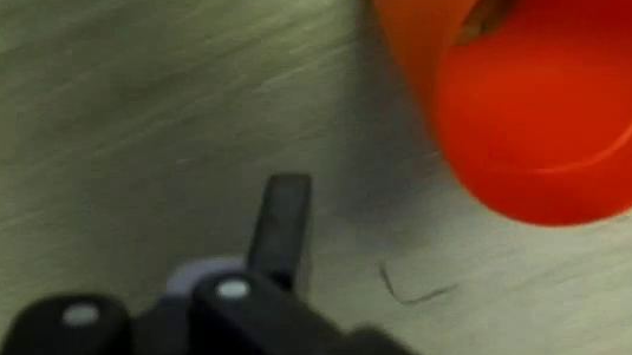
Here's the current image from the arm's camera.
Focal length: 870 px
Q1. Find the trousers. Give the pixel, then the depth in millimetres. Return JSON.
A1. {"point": null, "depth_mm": null}

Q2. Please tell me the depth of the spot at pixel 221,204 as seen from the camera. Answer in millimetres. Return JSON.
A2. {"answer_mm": 357}

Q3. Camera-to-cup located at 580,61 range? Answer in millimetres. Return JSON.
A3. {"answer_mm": 277}

